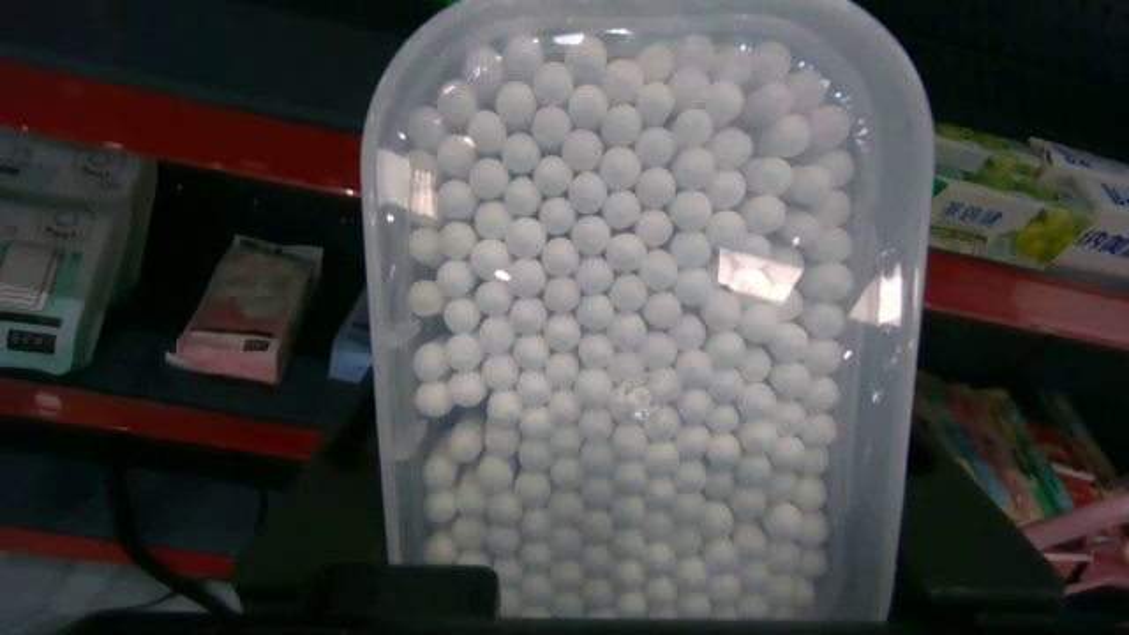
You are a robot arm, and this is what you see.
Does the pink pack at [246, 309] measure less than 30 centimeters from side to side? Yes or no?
Yes.
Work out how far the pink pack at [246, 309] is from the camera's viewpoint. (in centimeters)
Approx. 70.6 centimeters.
